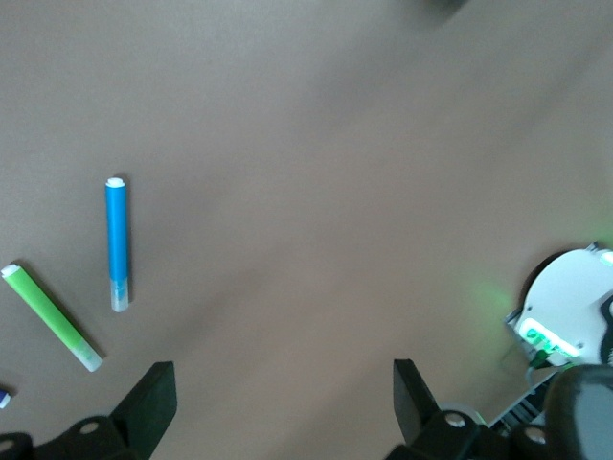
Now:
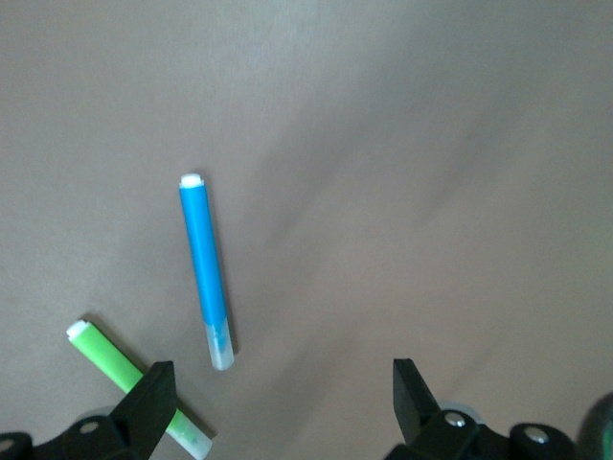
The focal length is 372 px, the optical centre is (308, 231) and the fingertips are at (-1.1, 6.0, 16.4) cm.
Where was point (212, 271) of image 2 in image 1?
[121, 245]
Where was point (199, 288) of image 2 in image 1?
[110, 255]
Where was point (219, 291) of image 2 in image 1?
[125, 260]
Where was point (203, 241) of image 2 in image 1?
[118, 225]
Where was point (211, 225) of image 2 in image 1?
[126, 213]
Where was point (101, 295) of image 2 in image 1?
[31, 248]
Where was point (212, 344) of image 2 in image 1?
[113, 293]
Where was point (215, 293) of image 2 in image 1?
[121, 261]
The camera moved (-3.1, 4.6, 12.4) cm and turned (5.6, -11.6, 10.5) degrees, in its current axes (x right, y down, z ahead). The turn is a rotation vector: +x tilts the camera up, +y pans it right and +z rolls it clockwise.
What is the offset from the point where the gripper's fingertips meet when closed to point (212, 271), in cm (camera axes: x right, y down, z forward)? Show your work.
Same point in image 1: (121, 245)
Lens distortion: small
Corrected for the turn = (121, 245) rotated by (-5.6, 11.6, -10.5) degrees = (214, 304)
Disparity in y = 304 - 271 = 33 px
Pixels from centre = 304 - 231 = 73 px
Depth = (focal length * move down - pixels from centre * move ahead) / disparity = (372 * 4.6 - 73 * 12.4) / 33 = (1711.2 - 905.2) / 33 = 806 / 33 = 24.4 cm
Right of the camera = (x - centre x) * depth / focal length = (212 - 308) * 24.4 / 372 = -6.3 cm
Down from the camera = (y - centre y) * depth / focal length = (271 - 231) * 24.4 / 372 = 2.6 cm
Offset = (right, down, depth) - fingertips = (-6.3, 2.6, 24.4) - (-1.1, 6.0, 16.4) = (-5.2, -3.4, 8.0) cm
Between the fingers? no
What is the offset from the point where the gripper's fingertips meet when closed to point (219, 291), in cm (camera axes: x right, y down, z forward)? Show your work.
Same point in image 1: (125, 260)
Lens distortion: small
Corrected for the turn = (125, 260) rotated by (-5.6, 11.6, -10.5) degrees = (220, 318)
Disparity in y = 318 - 291 = 27 px
Pixels from centre = 318 - 231 = 87 px
Depth = (focal length * move down - pixels from centre * move ahead) / disparity = (372 * 4.6 - 87 * 12.4) / 27 = (1711.2 - 1078.8) / 27 = 632.4 / 27 = 23.4 cm
Right of the camera = (x - centre x) * depth / focal length = (219 - 308) * 23.4 / 372 = -5.6 cm
Down from the camera = (y - centre y) * depth / focal length = (291 - 231) * 23.4 / 372 = 3.8 cm
Offset = (right, down, depth) - fingertips = (-5.6, 3.8, 23.4) - (-1.1, 6.0, 16.4) = (-4.5, -2.2, 7.0) cm
Between the fingers? no
